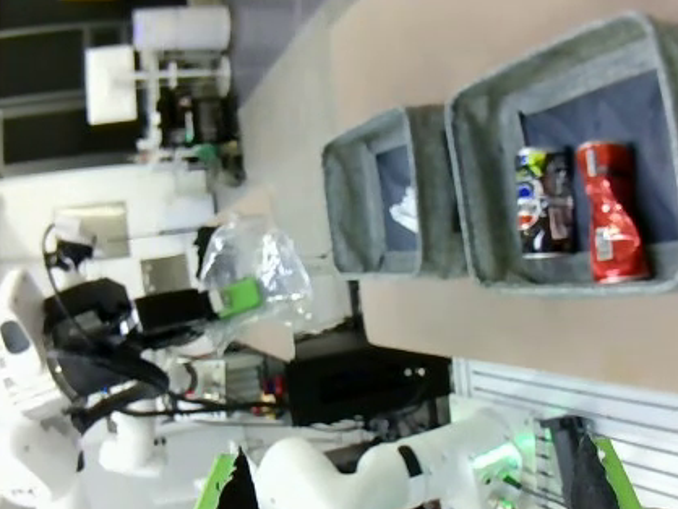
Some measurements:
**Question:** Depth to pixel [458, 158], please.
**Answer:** 633 mm

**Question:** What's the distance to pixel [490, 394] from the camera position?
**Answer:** 988 mm

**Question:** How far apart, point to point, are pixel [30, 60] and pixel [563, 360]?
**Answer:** 6488 mm

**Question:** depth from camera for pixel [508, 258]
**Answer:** 643 mm

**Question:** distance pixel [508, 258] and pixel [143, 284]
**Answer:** 5899 mm

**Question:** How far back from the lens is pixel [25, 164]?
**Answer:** 5560 mm

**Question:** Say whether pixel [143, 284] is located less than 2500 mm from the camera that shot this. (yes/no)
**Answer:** no

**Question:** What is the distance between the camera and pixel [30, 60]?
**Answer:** 5564 mm

